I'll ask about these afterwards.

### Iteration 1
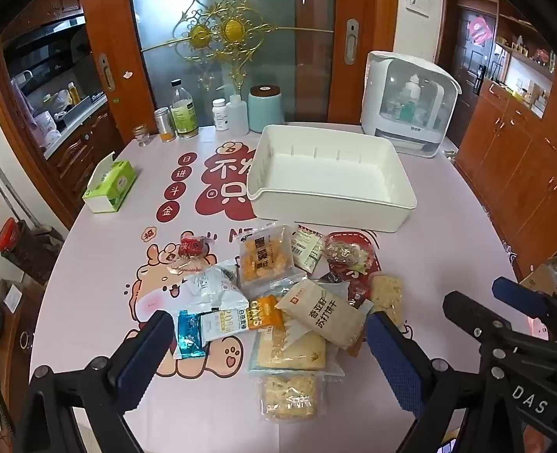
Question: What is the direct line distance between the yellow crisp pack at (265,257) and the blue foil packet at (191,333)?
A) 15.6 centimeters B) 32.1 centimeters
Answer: A) 15.6 centimeters

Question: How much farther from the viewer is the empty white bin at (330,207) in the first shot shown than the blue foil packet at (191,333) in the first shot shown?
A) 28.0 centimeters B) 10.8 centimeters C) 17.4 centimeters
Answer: B) 10.8 centimeters


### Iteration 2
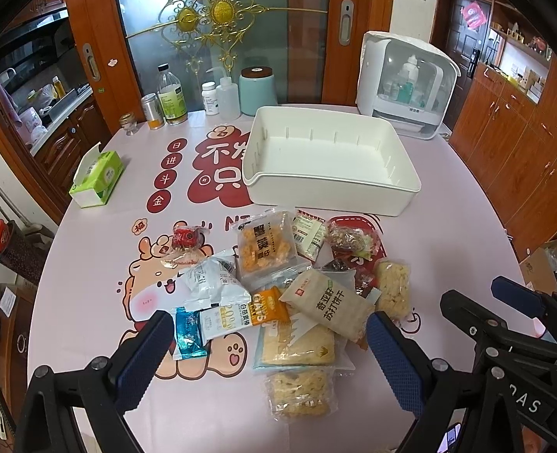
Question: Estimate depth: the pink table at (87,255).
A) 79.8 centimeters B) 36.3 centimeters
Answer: B) 36.3 centimeters

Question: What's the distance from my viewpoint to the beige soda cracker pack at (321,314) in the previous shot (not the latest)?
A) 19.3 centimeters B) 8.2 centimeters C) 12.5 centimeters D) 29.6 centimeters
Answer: D) 29.6 centimeters

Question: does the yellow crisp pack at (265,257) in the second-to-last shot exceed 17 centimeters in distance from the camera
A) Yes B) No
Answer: A) Yes


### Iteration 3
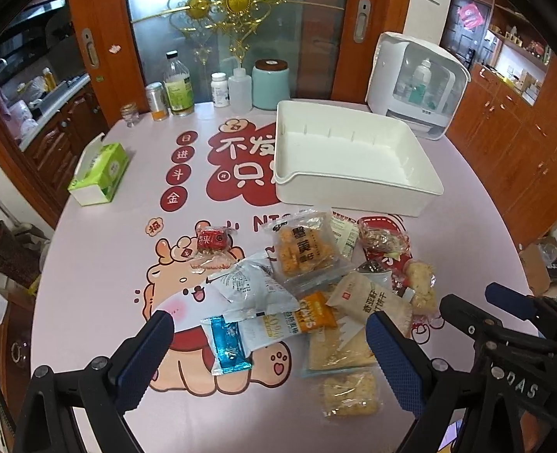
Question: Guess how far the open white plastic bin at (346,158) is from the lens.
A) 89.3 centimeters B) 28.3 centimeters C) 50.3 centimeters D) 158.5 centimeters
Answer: C) 50.3 centimeters

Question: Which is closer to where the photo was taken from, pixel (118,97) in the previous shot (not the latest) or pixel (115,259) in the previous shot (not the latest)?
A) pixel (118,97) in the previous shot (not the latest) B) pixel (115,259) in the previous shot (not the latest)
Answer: B) pixel (115,259) in the previous shot (not the latest)

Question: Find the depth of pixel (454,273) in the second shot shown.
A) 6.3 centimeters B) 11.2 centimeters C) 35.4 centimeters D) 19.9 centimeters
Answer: C) 35.4 centimeters


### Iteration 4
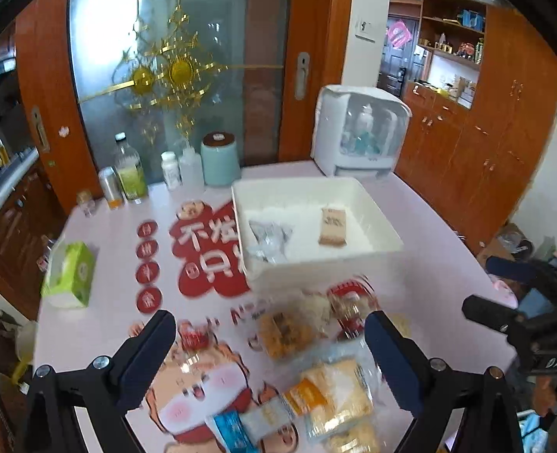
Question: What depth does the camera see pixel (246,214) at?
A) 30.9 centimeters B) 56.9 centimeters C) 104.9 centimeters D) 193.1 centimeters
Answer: B) 56.9 centimeters


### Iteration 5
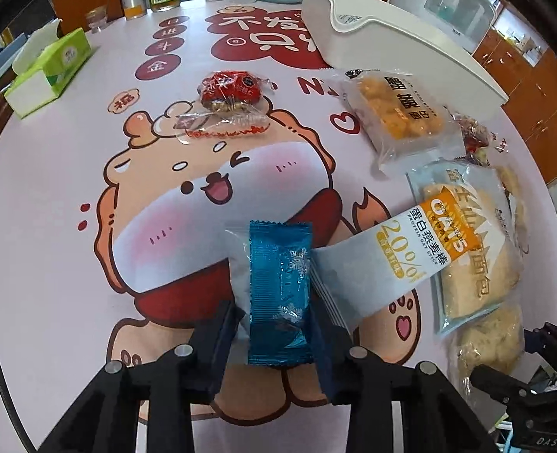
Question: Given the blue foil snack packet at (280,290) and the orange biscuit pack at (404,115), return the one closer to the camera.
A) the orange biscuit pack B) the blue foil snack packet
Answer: B) the blue foil snack packet


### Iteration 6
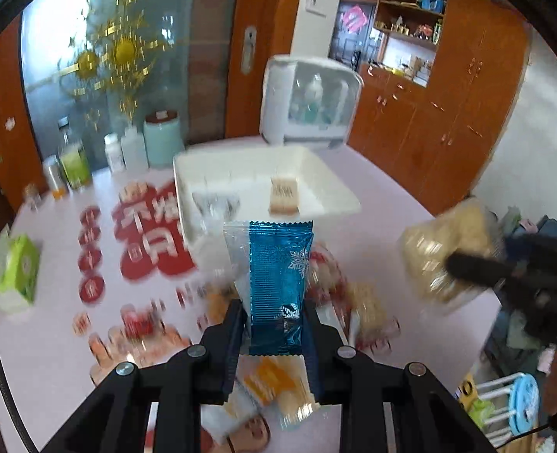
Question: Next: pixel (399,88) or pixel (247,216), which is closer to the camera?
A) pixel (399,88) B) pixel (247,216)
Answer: B) pixel (247,216)

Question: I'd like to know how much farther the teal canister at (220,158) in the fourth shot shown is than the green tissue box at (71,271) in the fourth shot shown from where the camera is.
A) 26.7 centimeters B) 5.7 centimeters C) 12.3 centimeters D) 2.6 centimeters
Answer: A) 26.7 centimeters

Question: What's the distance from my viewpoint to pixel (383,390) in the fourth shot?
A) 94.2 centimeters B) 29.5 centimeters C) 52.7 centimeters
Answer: B) 29.5 centimeters

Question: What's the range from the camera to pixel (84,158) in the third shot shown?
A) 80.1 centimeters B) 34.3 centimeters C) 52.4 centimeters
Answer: B) 34.3 centimeters

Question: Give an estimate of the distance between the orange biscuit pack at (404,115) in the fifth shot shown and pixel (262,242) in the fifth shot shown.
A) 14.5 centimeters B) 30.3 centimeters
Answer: A) 14.5 centimeters

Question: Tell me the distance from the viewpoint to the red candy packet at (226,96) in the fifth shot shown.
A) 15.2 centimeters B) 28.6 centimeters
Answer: A) 15.2 centimeters

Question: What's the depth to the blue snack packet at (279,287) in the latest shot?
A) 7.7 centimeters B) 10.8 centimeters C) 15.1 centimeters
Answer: B) 10.8 centimeters

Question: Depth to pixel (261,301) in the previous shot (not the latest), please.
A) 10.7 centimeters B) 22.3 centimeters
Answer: A) 10.7 centimeters

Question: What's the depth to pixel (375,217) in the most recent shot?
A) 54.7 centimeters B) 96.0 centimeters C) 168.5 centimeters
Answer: A) 54.7 centimeters

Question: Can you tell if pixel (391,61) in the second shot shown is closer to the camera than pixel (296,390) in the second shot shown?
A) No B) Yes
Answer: A) No

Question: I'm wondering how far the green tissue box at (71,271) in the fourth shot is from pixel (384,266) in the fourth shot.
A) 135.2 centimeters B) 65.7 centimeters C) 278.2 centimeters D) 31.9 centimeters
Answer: B) 65.7 centimeters

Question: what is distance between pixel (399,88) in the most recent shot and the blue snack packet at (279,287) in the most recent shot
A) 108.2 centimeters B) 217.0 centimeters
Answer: B) 217.0 centimeters

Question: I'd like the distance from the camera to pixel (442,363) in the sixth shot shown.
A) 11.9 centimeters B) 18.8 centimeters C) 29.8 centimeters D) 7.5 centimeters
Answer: C) 29.8 centimeters

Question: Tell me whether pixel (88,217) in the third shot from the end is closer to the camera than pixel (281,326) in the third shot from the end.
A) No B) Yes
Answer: A) No

